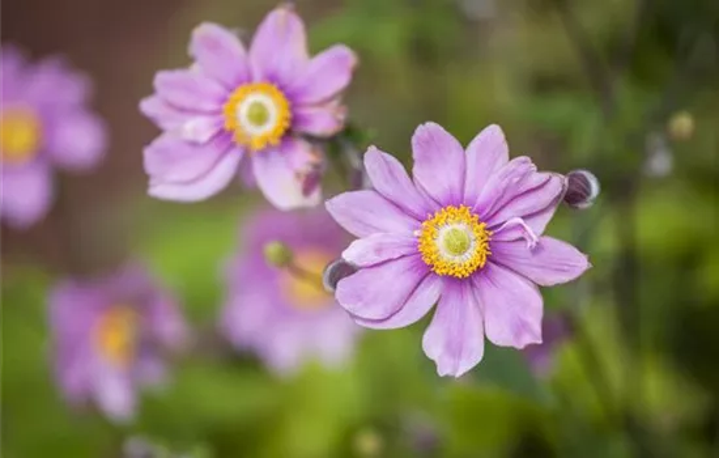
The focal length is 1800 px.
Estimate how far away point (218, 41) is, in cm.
46.2
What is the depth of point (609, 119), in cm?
54.3
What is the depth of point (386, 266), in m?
0.423
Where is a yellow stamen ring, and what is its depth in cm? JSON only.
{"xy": [454, 242], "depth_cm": 41.6}
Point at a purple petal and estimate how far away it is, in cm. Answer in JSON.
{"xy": [455, 330], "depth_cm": 41.9}
